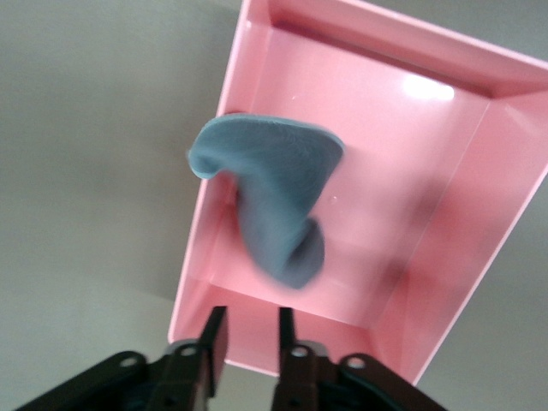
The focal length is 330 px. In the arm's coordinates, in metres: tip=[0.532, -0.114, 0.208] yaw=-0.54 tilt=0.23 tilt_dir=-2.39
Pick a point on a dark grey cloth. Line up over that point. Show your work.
Dark grey cloth: pixel (274, 197)
Going straight down, the gripper lands at: (273, 215)
Offset right in the image ≈ 0.001 m
Offset up in the image ≈ 0.019 m
Image right, in the arm's axes = (cos(yaw), sin(yaw)) = (cos(-0.54), sin(-0.54)) = (0.858, -0.514)
Image up, in the arm's axes = (-sin(yaw), cos(yaw)) = (0.514, 0.858)
Move = offset right × image right + offset up × image up = 0.001 × (0.858, -0.514) + 0.019 × (0.514, 0.858) = (0.011, 0.016) m
Goal = tip + move = (0.532, -0.114) + (0.011, 0.016) = (0.543, -0.098) m
Distance to move = √(0.011² + 0.016²) = 0.019 m
Lined up to begin with (within 0.02 m)? 0.019 < 0.02, so yes
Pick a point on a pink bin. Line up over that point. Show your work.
Pink bin: pixel (467, 197)
Going straight down, the gripper lands at: (273, 215)
Offset right in the image ≈ 0.182 m
Offset up in the image ≈ 0.015 m
Image right, in the arm's axes = (cos(yaw), sin(yaw)) = (cos(-0.54), sin(-0.54)) = (0.858, -0.514)
Image up, in the arm's axes = (-sin(yaw), cos(yaw)) = (0.514, 0.858)
Move = offset right × image right + offset up × image up = 0.182 × (0.858, -0.514) + 0.015 × (0.514, 0.858) = (0.164, -0.081) m
Goal = tip + move = (0.532, -0.114) + (0.164, -0.081) = (0.696, -0.195) m
Distance to move = √(0.164² + (-0.081)²) = 0.183 m
Lined up to begin with (within 0.02 m)? 0.183 ≥ 0.02, so no
